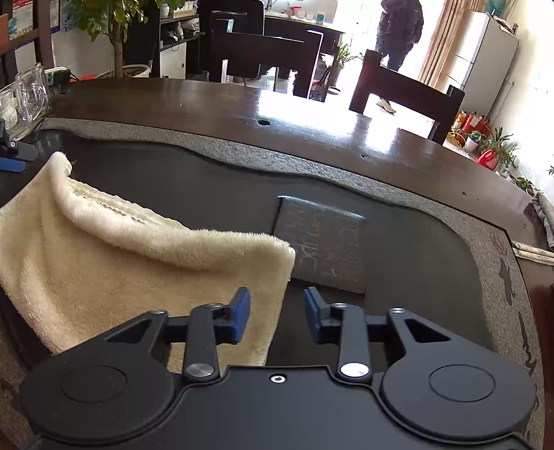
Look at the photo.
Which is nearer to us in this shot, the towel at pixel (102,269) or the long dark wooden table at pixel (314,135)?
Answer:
towel
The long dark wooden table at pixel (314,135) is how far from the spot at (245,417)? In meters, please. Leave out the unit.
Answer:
0.375
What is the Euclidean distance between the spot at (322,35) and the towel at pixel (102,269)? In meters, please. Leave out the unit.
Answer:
0.934
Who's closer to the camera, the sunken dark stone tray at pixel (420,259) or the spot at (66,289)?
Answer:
spot at (66,289)
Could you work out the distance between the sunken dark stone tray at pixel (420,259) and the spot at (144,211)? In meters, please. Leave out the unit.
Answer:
0.286
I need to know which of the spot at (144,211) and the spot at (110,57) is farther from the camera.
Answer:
spot at (110,57)
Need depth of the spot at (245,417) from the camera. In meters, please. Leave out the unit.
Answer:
0.041
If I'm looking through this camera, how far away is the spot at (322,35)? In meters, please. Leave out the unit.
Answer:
0.730
